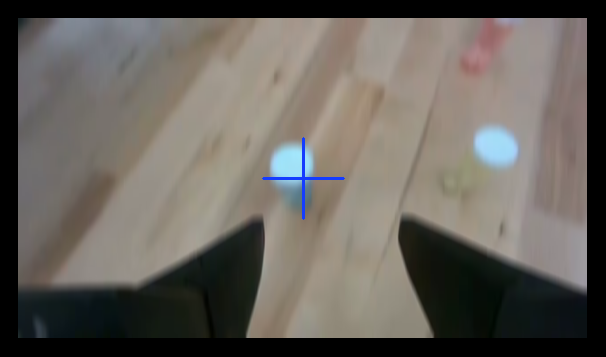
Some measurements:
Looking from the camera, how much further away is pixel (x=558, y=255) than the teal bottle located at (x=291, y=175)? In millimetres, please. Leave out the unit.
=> 36
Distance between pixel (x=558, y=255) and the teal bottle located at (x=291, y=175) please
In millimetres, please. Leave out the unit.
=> 207
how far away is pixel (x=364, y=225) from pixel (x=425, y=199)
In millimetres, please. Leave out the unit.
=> 55
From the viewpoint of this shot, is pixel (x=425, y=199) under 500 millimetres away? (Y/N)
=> Y.
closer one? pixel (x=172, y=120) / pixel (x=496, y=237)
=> pixel (x=496, y=237)
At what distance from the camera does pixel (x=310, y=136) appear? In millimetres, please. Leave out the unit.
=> 256
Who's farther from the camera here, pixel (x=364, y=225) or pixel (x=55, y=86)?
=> pixel (x=55, y=86)
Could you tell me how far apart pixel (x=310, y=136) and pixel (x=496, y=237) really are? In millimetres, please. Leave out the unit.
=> 168
